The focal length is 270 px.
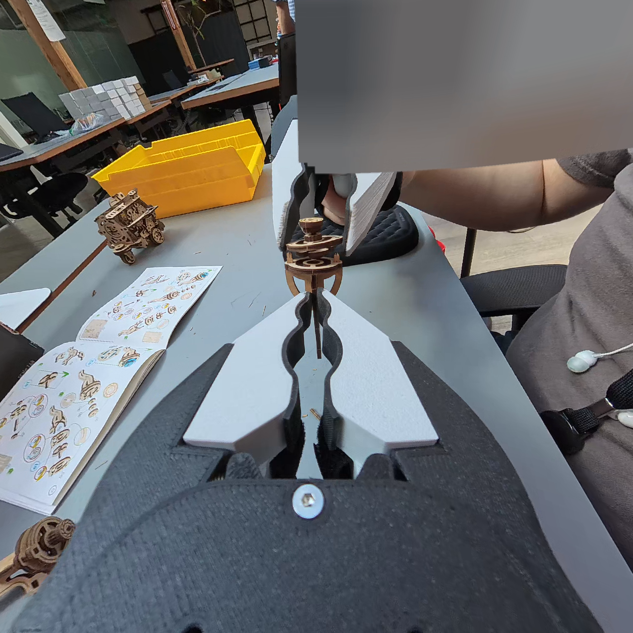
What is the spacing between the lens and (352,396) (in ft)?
0.248

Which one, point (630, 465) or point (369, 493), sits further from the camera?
point (630, 465)

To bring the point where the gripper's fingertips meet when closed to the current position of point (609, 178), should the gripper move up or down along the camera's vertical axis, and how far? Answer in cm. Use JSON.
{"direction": "up", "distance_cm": 12.0}

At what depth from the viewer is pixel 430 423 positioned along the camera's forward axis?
0.223 feet

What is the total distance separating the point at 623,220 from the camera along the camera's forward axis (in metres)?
0.199

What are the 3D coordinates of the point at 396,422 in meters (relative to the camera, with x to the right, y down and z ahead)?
(0.021, 0.027, 0.068)

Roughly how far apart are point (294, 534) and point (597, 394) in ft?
0.869

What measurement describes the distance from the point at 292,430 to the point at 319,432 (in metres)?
0.144

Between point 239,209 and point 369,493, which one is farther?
point 239,209

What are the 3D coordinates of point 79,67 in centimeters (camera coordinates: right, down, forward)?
(-442.3, -465.7, 495.9)

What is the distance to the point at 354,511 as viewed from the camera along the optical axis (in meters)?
0.049

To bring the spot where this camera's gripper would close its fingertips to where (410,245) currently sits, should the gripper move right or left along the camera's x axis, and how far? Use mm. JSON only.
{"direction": "right", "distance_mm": 119}

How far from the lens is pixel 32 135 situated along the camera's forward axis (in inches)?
165.55

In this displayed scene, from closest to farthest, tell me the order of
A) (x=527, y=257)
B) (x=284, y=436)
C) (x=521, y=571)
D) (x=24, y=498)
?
(x=521, y=571) < (x=284, y=436) < (x=24, y=498) < (x=527, y=257)

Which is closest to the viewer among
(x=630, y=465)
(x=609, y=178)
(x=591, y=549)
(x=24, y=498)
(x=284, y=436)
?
(x=284, y=436)

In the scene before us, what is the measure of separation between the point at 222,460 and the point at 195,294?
0.329m

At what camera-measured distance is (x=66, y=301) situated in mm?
409

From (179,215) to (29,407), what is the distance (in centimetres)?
42.9

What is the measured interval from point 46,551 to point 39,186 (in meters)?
3.116

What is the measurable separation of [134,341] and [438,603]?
1.179ft

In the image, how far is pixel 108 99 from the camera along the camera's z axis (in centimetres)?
238.5

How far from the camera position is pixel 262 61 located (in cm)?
241.4

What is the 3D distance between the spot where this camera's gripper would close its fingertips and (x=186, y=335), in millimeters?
221

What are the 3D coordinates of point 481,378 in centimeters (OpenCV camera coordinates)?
(13.3, 5.0, 21.4)

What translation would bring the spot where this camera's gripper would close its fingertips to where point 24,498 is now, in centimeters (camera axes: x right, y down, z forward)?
(-23.1, 15.9, 5.8)

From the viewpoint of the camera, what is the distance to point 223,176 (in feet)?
1.646

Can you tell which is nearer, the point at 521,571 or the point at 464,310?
the point at 521,571
